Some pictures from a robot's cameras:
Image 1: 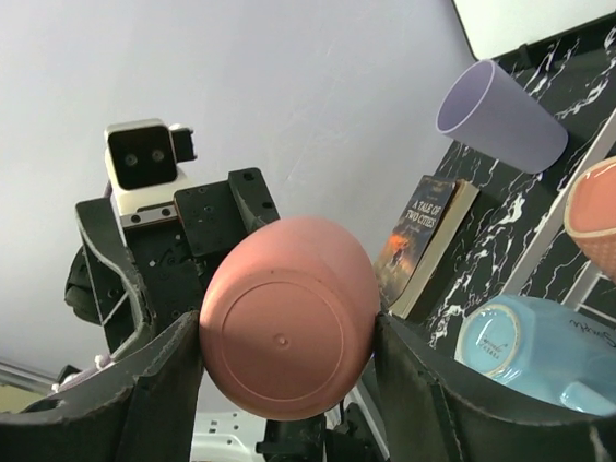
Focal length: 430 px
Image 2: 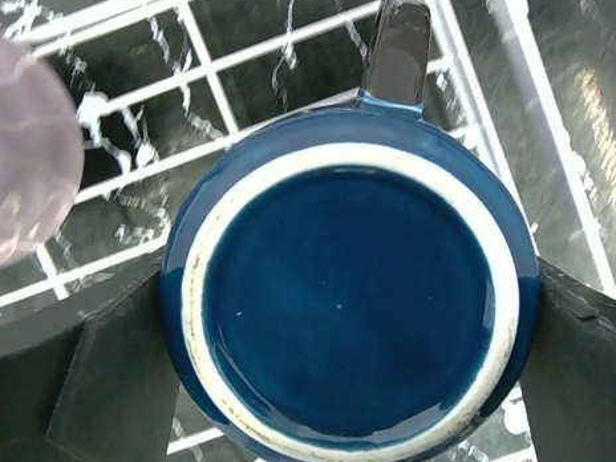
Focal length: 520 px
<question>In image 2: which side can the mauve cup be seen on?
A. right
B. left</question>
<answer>B</answer>
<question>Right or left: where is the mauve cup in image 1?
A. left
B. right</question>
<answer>B</answer>
